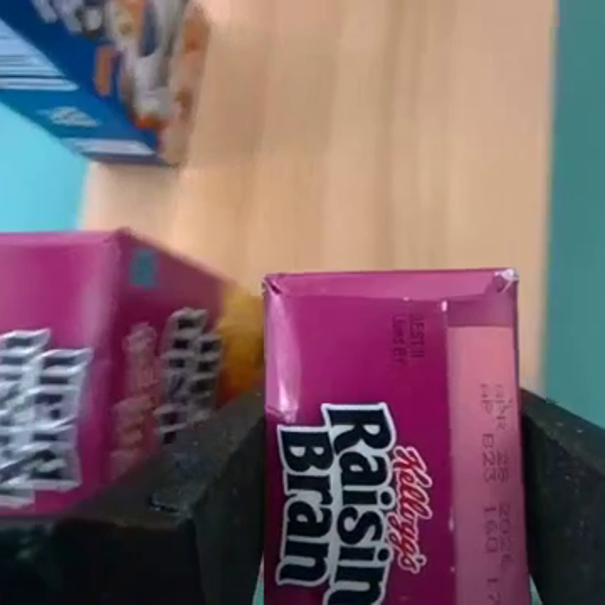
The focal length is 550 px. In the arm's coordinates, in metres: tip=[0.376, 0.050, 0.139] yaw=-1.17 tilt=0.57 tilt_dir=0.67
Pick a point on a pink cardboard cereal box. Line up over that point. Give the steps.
Pink cardboard cereal box: pixel (395, 526)
Going straight down, the gripper lands at: (386, 403)
Error right in the image ≈ 0.003 m
Error up in the image ≈ -0.019 m
Image right, in the arm's axes = (cos(yaw), sin(yaw)) = (cos(-1.17), sin(-1.17)) = (0.390, -0.921)
Image up, in the arm's axes = (-sin(yaw), cos(yaw)) = (0.921, 0.390)
Move = error right * image right + error up * image up = 0.003 * (0.390, -0.921) + (-0.019) * (0.921, 0.390) = (-0.016, -0.010) m
New position = tip + move = (0.376, 0.050) + (-0.016, -0.010) = (0.360, 0.040) m
Distance to move = sqrt((-0.016)^2 + (-0.010)^2) = 0.019 m
Lined up before the move (within 0.02 m)? 0.019 < 0.02, so yes
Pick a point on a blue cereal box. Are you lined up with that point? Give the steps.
Blue cereal box: pixel (89, 64)
Going straight down, the gripper lands at: (386, 403)
Error right in the image ≈ -0.091 m
Error up in the image ≈ 0.104 m
Image right, in the arm's axes = (cos(yaw), sin(yaw)) = (cos(-1.17), sin(-1.17)) = (0.390, -0.921)
Image up, in the arm's axes = (-sin(yaw), cos(yaw)) = (0.921, 0.390)
Move = error right * image right + error up * image up = -0.091 * (0.390, -0.921) + 0.104 * (0.921, 0.390) = (0.060, 0.124) m
New position = tip + move = (0.376, 0.050) + (0.060, 0.124) = (0.436, 0.174) m
Distance to move = sqrt(0.060^2 + 0.124^2) = 0.138 m
Lined up (within 0.02 m)? 0.138 >= 0.02, so no
